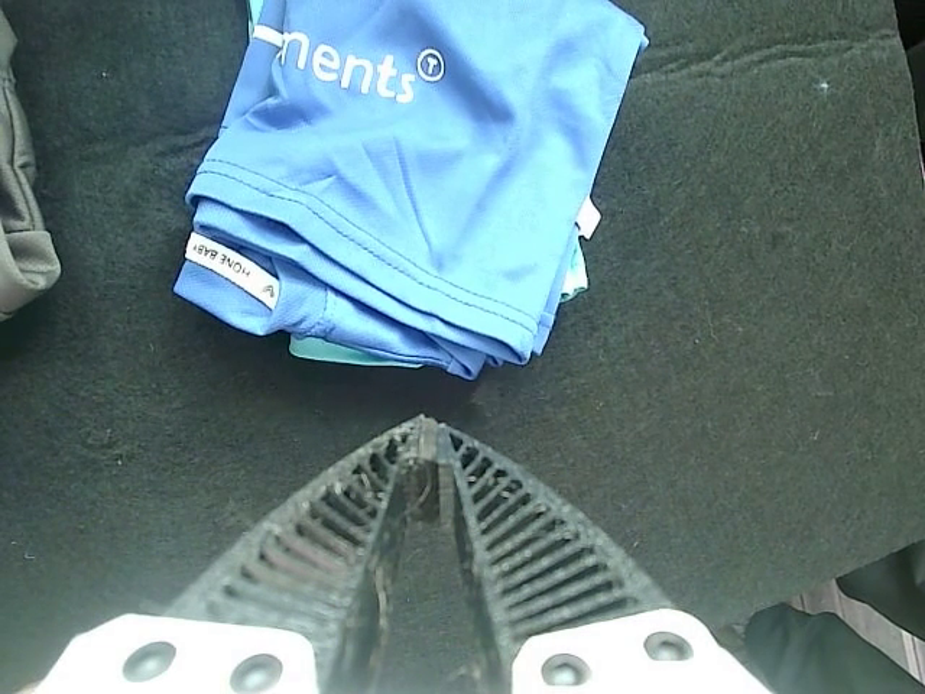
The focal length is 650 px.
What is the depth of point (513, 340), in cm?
28.3
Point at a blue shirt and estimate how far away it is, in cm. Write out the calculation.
Position in the image: (419, 174)
Edges: (224, 116), (584, 205)
Apparent size = √((584 − 224)² + (205 − 116)²) = 371 px
Real size ≈ 16.0 cm
Depth = focal length × real size ÷ apparent size = 650 × 16.0 ÷ 371 = 28.0 cm
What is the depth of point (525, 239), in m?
0.290
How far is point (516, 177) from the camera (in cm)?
28.9
